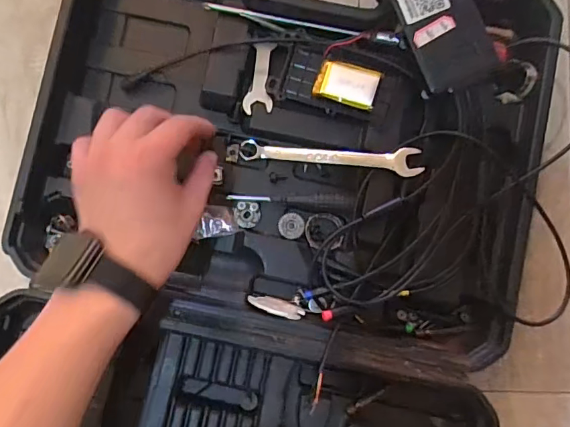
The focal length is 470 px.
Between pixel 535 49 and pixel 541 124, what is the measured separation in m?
0.066

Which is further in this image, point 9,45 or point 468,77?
point 9,45

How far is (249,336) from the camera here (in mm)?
376

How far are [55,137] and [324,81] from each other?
0.768ft

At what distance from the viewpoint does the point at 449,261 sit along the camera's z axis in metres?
0.398

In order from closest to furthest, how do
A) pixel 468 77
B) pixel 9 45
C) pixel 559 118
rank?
pixel 468 77
pixel 9 45
pixel 559 118

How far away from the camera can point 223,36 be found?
40.3 cm

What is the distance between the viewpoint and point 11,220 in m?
0.363

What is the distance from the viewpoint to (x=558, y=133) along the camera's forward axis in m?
0.455

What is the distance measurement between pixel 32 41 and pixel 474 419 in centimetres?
51.4

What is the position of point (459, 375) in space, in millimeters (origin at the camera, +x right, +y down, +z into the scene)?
(140, 131, 389)

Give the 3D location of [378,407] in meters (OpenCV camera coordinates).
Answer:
(0.079, 0.166, 0.408)

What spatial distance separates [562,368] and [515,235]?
0.144 metres

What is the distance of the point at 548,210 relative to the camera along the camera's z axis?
0.458 metres

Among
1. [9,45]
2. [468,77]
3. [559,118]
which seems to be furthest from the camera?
[559,118]

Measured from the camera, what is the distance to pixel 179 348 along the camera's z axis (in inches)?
15.16

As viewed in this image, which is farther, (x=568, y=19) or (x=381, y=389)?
(x=568, y=19)

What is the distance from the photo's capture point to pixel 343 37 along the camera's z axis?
0.399 m

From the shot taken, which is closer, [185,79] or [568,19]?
[185,79]

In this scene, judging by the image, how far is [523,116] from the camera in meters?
0.412

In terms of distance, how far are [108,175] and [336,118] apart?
20.5 centimetres

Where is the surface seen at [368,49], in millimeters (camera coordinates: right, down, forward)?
(70, -139, 403)

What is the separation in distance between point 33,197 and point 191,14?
21.4 centimetres
